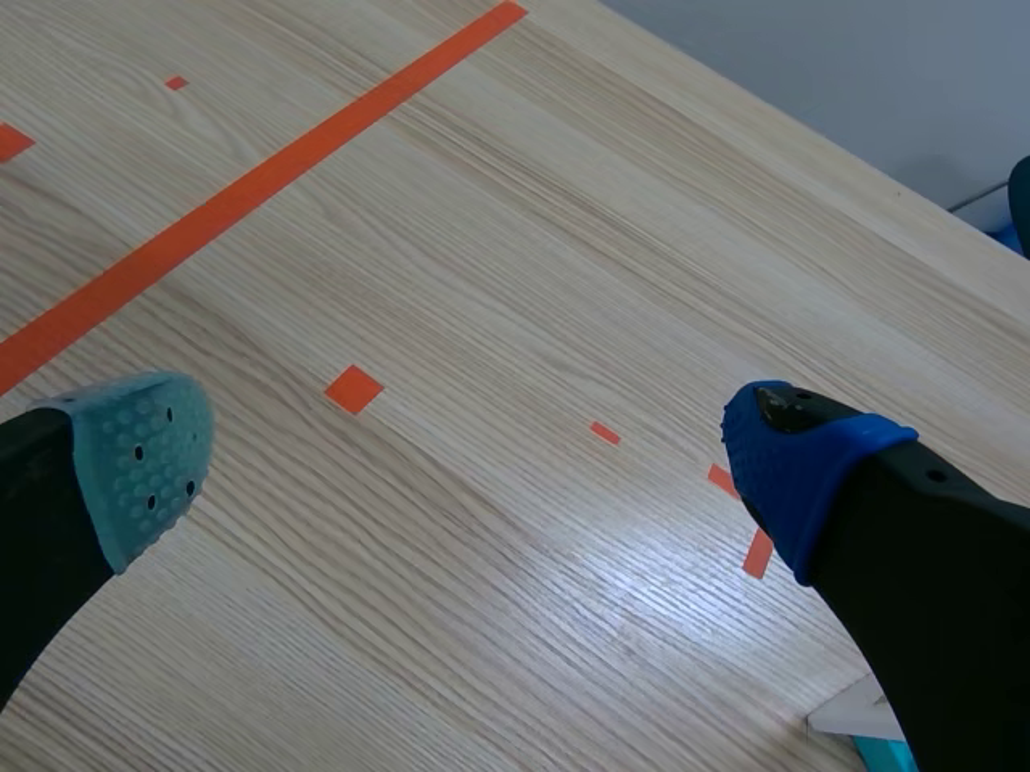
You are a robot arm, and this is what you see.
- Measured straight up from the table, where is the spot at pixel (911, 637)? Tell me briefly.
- Its height is 19.5 cm.
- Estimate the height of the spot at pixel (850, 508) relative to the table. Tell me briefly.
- Its height is 19.3 cm.
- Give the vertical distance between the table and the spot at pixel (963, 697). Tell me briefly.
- It's 19.9 cm up.
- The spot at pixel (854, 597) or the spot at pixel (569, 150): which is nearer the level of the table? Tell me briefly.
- It's the spot at pixel (569, 150).
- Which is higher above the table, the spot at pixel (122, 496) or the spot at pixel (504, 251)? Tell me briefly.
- It's the spot at pixel (122, 496).
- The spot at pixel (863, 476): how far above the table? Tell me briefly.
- Its height is 19.7 cm.
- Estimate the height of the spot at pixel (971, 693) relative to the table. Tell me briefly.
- Its height is 20.1 cm.
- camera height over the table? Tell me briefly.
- The camera is at 26.2 cm.
